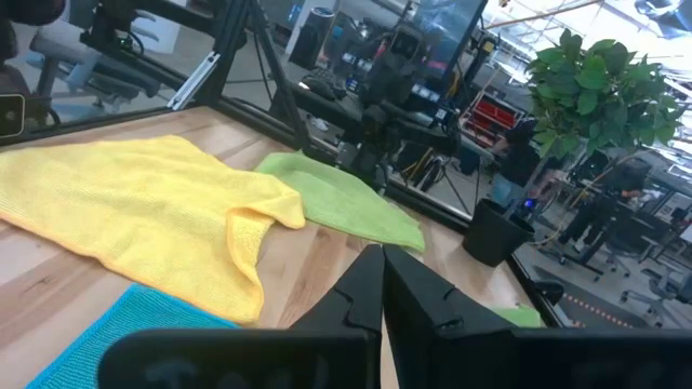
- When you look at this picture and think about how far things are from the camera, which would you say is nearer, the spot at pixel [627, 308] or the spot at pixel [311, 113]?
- the spot at pixel [311, 113]
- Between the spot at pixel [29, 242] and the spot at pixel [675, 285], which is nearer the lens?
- the spot at pixel [29, 242]
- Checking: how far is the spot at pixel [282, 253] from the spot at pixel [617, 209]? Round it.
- approximately 493cm
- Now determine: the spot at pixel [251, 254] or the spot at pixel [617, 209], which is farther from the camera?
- the spot at pixel [617, 209]
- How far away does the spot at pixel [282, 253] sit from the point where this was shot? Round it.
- approximately 40cm
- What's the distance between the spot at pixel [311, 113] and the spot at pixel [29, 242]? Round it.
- approximately 89cm
